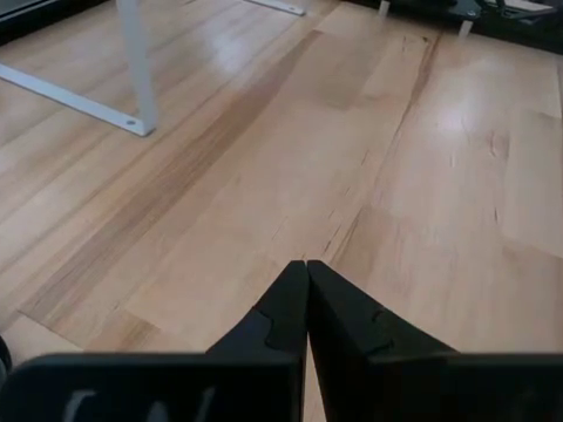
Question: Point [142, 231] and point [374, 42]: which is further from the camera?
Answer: Point [374, 42]

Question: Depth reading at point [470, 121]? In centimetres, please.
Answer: 35.5 cm

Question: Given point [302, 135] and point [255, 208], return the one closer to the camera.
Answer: Point [255, 208]

